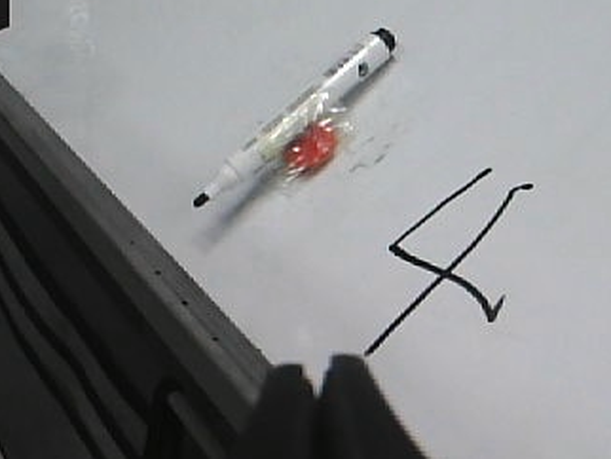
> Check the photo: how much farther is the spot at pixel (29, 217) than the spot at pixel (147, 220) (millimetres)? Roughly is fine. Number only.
241
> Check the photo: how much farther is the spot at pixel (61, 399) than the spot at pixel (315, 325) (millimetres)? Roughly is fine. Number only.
319
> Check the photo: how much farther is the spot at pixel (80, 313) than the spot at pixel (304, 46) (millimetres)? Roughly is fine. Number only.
128
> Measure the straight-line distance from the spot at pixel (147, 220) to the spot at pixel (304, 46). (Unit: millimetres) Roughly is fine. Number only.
130
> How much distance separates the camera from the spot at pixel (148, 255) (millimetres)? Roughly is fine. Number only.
480
